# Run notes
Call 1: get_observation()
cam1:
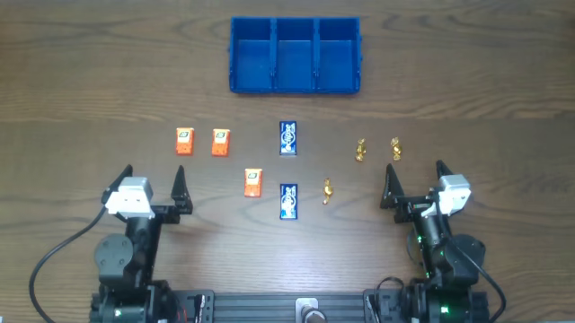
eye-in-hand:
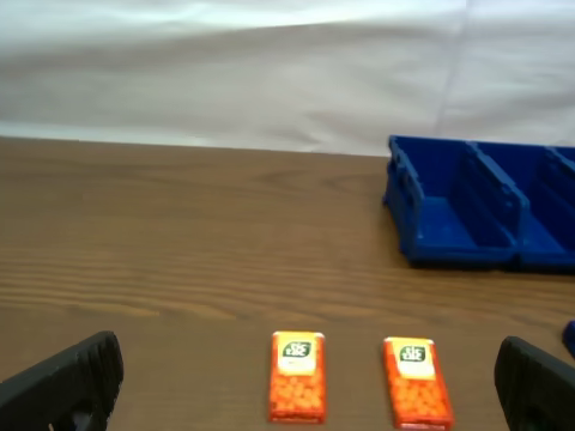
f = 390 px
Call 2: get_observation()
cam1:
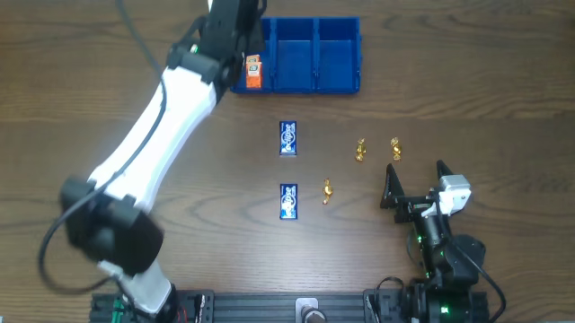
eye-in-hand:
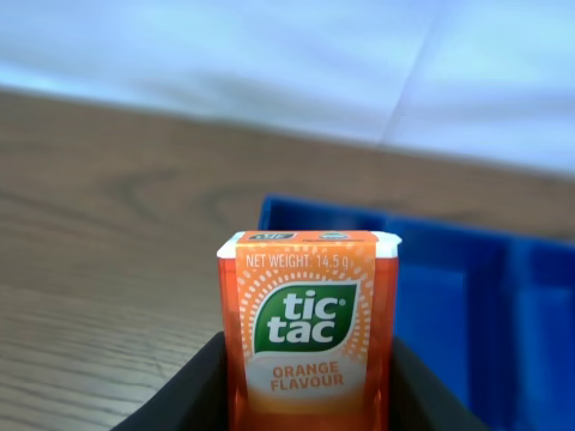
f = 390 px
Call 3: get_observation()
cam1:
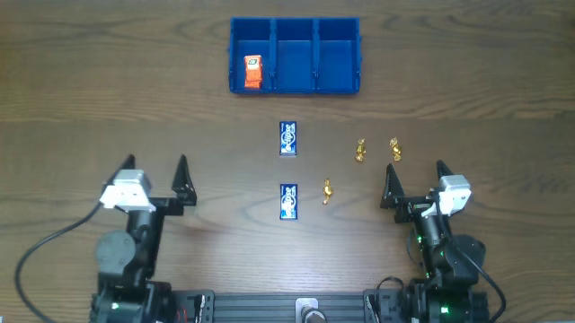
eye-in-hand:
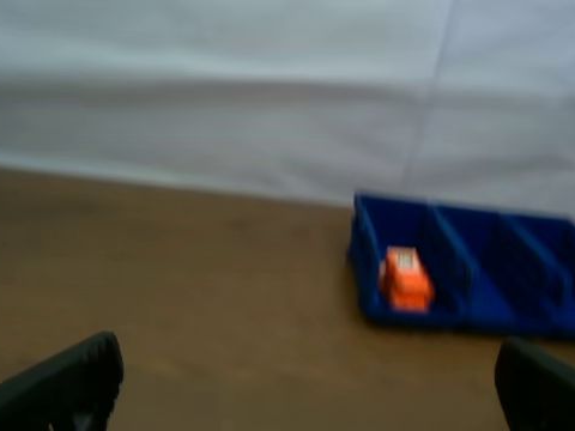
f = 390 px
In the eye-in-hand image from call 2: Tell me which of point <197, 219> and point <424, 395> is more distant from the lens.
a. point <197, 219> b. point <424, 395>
a
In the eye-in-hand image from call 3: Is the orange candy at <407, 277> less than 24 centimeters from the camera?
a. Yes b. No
b
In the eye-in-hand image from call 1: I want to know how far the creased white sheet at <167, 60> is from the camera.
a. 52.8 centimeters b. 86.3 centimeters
a
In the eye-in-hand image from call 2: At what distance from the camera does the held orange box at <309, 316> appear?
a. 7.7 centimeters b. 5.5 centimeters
a
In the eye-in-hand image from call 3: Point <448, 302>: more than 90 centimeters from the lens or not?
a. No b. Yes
a
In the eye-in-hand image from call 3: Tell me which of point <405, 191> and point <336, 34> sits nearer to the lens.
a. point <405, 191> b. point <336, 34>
b
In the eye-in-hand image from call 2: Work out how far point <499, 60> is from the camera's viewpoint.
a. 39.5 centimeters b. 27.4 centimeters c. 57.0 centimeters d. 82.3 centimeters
b
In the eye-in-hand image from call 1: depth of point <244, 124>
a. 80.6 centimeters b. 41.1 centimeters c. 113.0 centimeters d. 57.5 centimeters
d
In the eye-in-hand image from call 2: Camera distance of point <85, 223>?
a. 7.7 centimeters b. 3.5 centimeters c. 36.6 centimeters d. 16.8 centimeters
c
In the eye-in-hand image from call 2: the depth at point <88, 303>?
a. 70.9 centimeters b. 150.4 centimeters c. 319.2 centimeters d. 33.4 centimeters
d
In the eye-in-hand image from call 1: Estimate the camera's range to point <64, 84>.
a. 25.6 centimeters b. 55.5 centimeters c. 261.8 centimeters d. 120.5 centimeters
b
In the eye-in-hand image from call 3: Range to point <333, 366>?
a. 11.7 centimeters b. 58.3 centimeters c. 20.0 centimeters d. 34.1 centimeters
d
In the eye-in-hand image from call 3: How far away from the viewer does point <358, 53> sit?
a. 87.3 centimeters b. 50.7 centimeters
b
